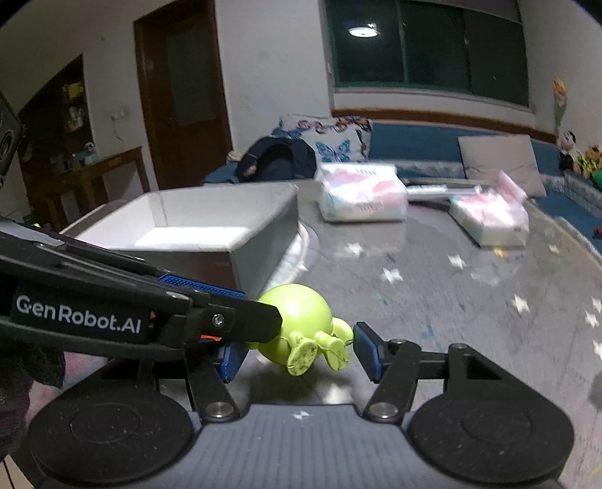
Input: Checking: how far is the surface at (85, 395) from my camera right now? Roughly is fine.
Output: 2 inches
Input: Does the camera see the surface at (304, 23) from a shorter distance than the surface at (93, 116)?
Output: yes
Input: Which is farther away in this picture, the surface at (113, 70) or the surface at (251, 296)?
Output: the surface at (113, 70)
